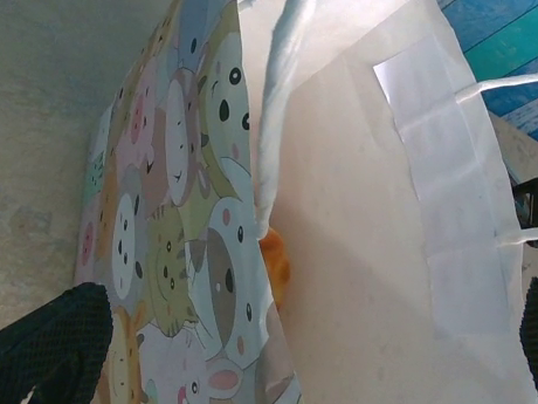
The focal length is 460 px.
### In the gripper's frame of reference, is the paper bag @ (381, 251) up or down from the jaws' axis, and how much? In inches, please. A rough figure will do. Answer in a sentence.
The up/down offset of the paper bag @ (381, 251) from the tool axis, in gripper coordinates, is 4 inches down.

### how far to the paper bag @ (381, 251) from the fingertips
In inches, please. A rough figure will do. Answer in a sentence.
The fingertips are 7 inches from the paper bag @ (381, 251).

